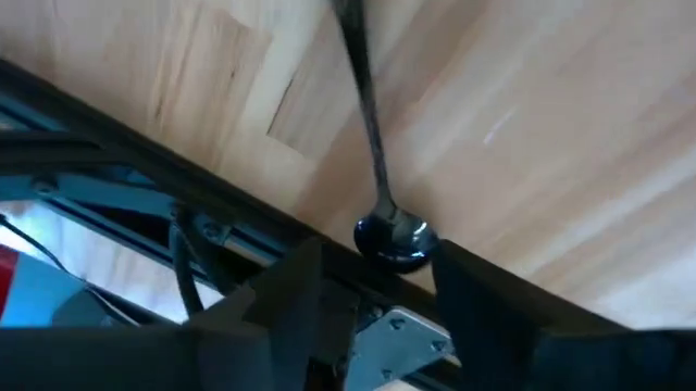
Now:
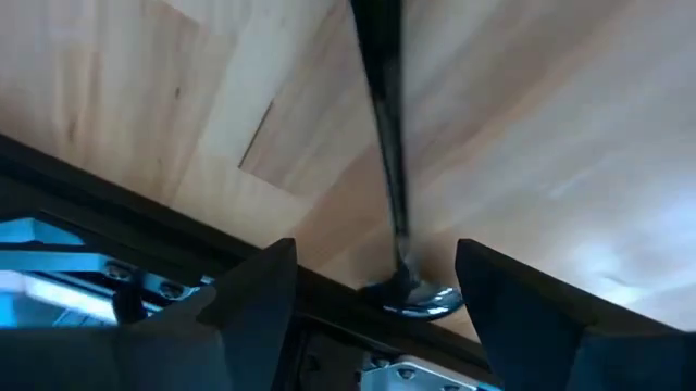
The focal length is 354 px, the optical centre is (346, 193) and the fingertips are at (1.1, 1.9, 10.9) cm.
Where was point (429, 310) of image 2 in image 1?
[411, 254]
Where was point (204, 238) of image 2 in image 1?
[239, 193]
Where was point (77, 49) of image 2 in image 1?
[174, 49]
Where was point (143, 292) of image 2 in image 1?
[191, 226]
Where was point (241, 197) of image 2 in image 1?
[267, 159]
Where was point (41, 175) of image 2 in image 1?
[136, 140]
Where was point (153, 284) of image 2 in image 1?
[200, 220]
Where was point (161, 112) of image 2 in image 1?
[220, 90]
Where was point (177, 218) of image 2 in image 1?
[221, 182]
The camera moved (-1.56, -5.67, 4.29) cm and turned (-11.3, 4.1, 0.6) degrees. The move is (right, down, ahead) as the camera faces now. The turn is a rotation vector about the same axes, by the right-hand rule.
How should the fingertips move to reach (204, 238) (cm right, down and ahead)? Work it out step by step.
Match in image 1: (239, 193)
Lens distortion: small
Without the rotation = (239, 193) rotated by (11.3, -4.1, -0.6) degrees = (208, 123)
Disparity in y = 123 - 238 = -115 px
Pixels from centre = 123 - 193 = -70 px
Depth = (focal length * move down - pixels from centre * move ahead) / disparity = (354 * (-5.67) - (-70) * 4.29) / (-115) = (-2007.18 - (-300.3)) / (-115) = -1706.88 / (-115) = 14.8 cm
Right of the camera = (x - centre x) * depth / focal length = (204 - 346) * 14.8 / 354 = -5.9 cm
Down from the camera = (y - centre y) * depth / focal length = (238 - 193) * 14.8 / 354 = 1.9 cm
Offset = (right, down, depth) - fingertips = (-5.9, 1.9, 14.8) - (1.1, 1.9, 10.9) = (-7.0, 0.0, 3.9) cm
Between the fingers? no
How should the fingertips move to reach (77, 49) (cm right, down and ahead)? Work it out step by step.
Match in image 1: (174, 49)
Lens distortion: small
Without the rotation = (174, 49) rotated by (11.3, -4.1, -0.6) degrees = (117, -47)
Disparity in y = -47 - 49 = -96 px
Pixels from centre = -47 - 193 = -240 px
Depth = (focal length * move down - pixels from centre * move ahead) / disparity = (354 * (-5.67) - (-240) * 4.29) / (-96) = (-2007.18 - (-1029.6)) / (-96) = -977.58 / (-96) = 10.2 cm
Right of the camera: about -7.9 cm
Down from the camera: about -4.2 cm
Offset = (right, down, depth) - fingertips = (-7.9, -4.2, 10.2) - (1.1, 1.9, 10.9) = (-9.0, -6.1, -0.7) cm
Between the fingers? no
